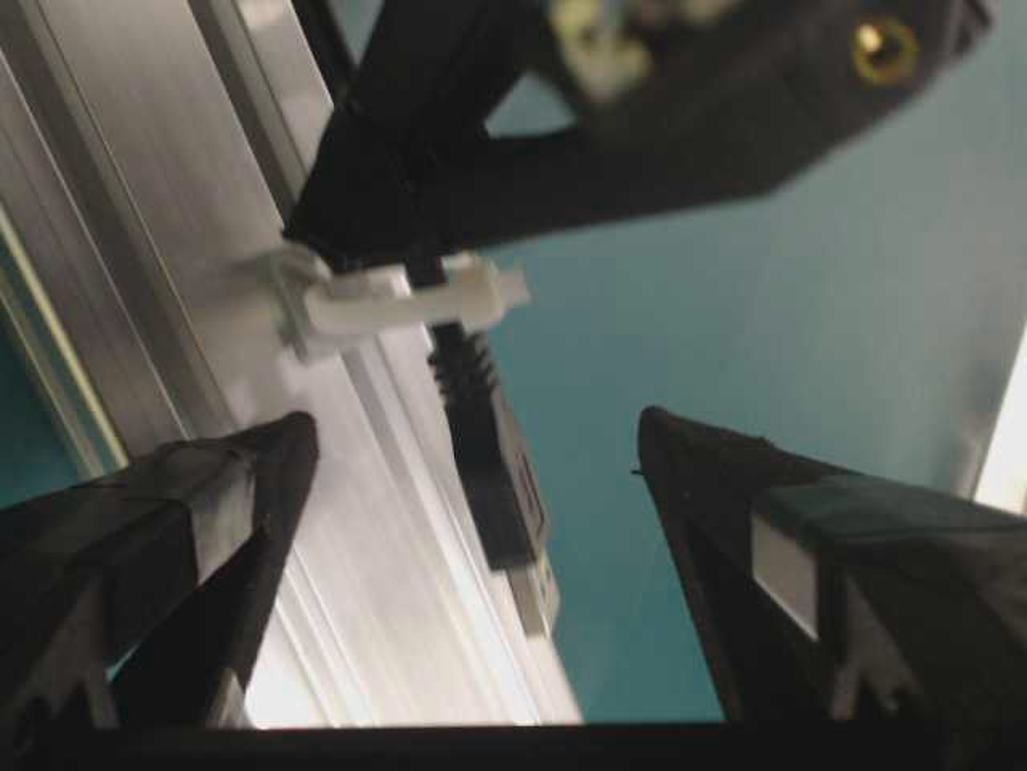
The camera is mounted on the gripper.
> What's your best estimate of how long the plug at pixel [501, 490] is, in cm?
About 3.7 cm.
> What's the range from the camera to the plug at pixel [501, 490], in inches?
The depth is 5.7 in.
